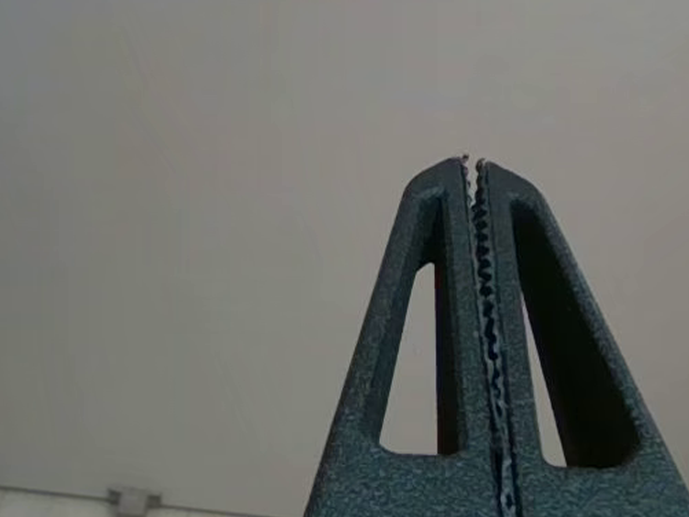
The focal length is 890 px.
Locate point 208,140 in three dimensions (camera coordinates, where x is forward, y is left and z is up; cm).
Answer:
(62.7, 9.8, 8.3)

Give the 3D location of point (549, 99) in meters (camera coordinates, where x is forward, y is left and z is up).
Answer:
(0.576, -0.136, 0.105)

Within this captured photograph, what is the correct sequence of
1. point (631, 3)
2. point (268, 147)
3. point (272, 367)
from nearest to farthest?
point (631, 3) < point (268, 147) < point (272, 367)

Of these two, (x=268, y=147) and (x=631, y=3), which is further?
(x=268, y=147)

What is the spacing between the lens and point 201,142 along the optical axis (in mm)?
630

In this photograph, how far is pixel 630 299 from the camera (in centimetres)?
67.3

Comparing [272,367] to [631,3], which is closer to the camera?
[631,3]

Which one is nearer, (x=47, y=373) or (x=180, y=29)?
(x=180, y=29)

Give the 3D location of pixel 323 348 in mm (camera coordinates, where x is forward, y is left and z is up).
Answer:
(744, 18, -77)

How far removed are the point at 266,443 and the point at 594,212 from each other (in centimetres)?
38.5

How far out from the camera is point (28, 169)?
2.168 ft

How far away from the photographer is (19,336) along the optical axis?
773 millimetres

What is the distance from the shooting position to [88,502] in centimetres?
91.0

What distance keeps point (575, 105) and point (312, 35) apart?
0.18m

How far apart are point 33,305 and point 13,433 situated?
0.585 ft

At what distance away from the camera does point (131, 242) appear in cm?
69.5

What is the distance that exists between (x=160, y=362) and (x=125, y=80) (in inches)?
10.72

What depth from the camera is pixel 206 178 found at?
64.8 centimetres

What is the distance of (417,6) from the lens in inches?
21.59

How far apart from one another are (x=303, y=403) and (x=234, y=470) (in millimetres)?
127

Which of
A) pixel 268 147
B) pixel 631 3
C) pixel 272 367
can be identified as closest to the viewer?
pixel 631 3

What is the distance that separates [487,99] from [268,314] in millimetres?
262

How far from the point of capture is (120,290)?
2.387ft
